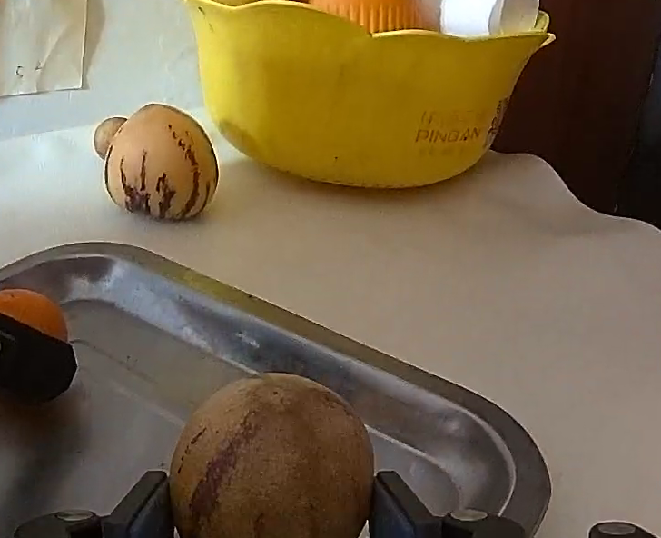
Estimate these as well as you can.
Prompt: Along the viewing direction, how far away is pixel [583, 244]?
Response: approx. 345mm

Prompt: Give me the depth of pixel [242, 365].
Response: approx. 226mm

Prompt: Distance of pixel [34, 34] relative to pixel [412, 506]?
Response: approx. 364mm

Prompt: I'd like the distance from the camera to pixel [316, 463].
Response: approx. 125mm

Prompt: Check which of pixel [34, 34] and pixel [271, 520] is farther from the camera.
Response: pixel [34, 34]

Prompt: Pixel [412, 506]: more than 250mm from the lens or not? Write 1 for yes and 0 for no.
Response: 0

